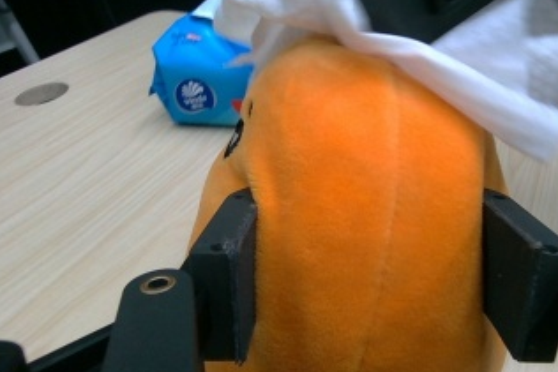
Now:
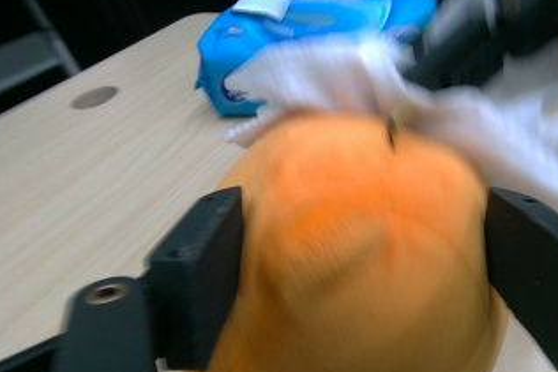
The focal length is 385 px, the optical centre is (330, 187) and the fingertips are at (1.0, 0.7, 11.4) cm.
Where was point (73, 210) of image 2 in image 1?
[4, 219]
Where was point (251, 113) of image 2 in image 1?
[208, 123]
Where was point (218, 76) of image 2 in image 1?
[173, 83]
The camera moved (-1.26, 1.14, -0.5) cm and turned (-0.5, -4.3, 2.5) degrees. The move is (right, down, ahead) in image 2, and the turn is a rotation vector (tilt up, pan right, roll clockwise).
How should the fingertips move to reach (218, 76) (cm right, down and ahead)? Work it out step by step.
In image 1: (173, 83)
Lens distortion: small
Corrected for the turn = (173, 83) rotated by (0.5, 4.3, -2.5) degrees = (201, 88)
Disparity in x = 201 - 218 = -17 px
Pixels from centre = 201 - 330 = -129 px
Depth = (focal length * move right - pixels from centre * move ahead) / disparity = (385 * (-1.26) - (-129) * (-0.5)) / (-17) = (-485.1 - 64.5) / (-17) = -549.6 / (-17) = 32.3 cm
Right of the camera = (x - centre x) * depth / focal length = (218 - 330) * 32.3 / 385 = -9.4 cm
Down from the camera = (y - centre y) * depth / focal length = (76 - 187) * 32.3 / 385 = -9.3 cm
From the fingertips = (right, down, depth) - fingertips = (-9.4, -9.3, 32.3) - (1.0, 0.7, 11.4) = (-10.4, -10.0, 20.9) cm
If I closed now, would that point be between the fingertips? no
